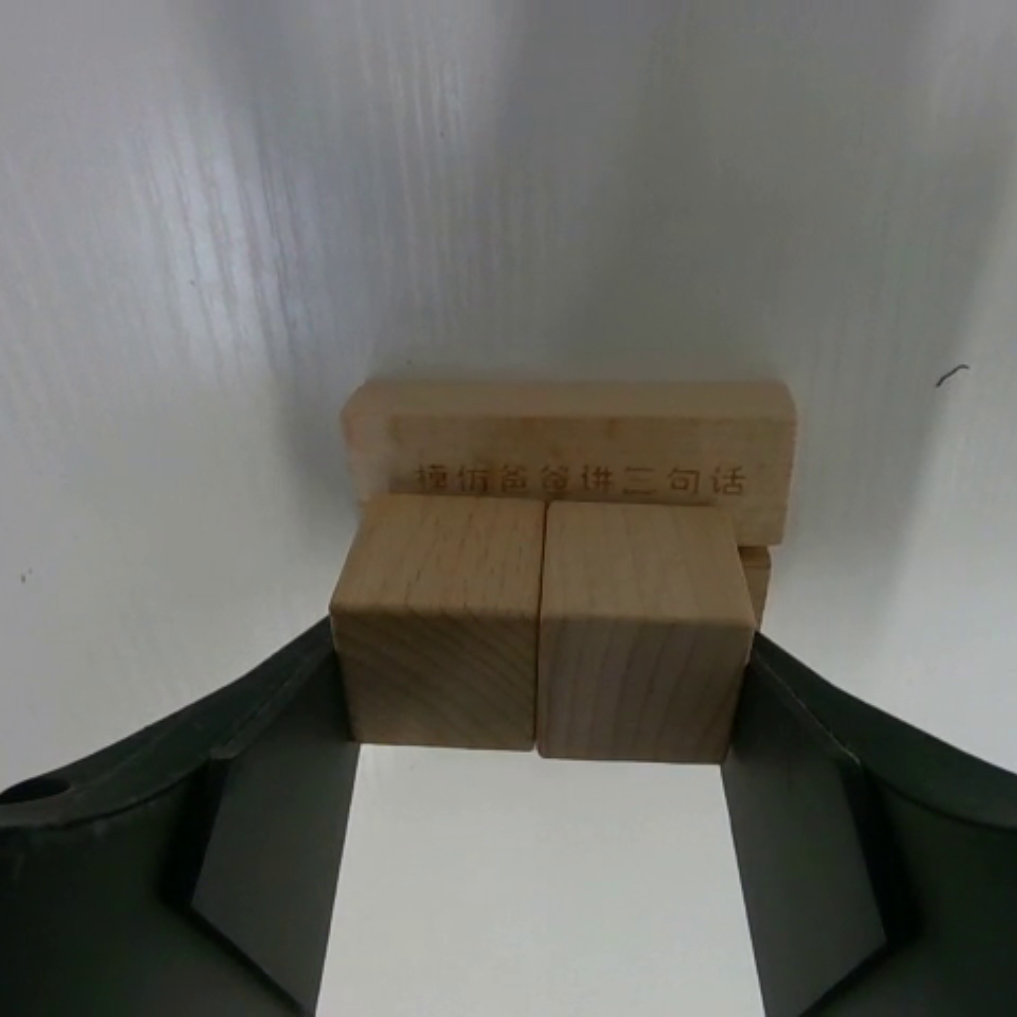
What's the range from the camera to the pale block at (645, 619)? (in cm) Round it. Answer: 12
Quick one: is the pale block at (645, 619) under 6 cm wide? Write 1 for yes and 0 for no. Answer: 1
